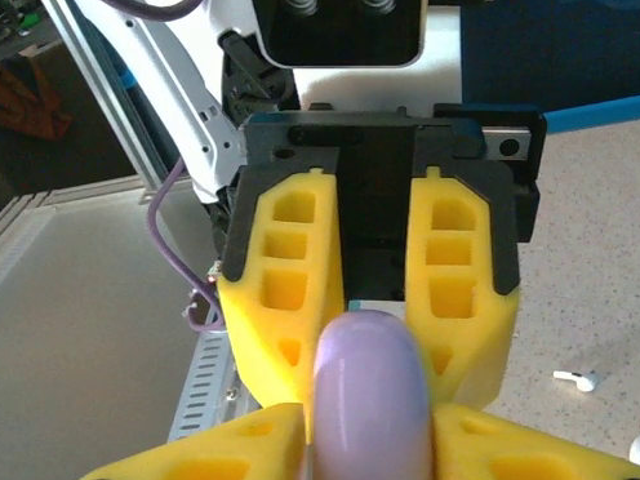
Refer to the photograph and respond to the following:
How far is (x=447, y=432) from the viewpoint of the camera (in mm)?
75

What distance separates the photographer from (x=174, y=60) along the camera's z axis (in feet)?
1.256

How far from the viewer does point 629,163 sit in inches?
22.92

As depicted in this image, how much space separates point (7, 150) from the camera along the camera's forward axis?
215.0 centimetres

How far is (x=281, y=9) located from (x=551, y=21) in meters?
0.678

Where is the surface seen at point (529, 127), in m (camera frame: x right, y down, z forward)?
(0.065, -0.035, 0.152)

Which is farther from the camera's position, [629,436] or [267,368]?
[629,436]

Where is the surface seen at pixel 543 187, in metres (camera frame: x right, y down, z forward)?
(0.269, -0.063, 0.589)

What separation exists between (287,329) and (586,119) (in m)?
0.734

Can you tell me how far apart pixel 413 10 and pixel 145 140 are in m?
0.724

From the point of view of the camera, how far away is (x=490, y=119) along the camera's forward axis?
0.153 meters

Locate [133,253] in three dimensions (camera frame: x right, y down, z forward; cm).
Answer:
(-25.1, 1.8, 70.1)

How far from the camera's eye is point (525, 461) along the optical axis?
6.8cm

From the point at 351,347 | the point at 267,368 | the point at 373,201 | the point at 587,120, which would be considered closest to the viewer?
the point at 351,347

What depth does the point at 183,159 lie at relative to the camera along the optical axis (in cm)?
43.8

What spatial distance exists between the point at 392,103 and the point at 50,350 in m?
0.562

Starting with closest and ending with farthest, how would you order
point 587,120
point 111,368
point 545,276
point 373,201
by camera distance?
point 373,201 < point 545,276 < point 111,368 < point 587,120

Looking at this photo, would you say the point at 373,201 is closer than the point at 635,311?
Yes

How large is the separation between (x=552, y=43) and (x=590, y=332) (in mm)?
450

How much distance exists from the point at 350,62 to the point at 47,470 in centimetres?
48.3

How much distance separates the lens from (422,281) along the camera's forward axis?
0.370ft

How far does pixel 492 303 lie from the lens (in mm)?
108

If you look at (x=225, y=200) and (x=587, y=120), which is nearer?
(x=225, y=200)
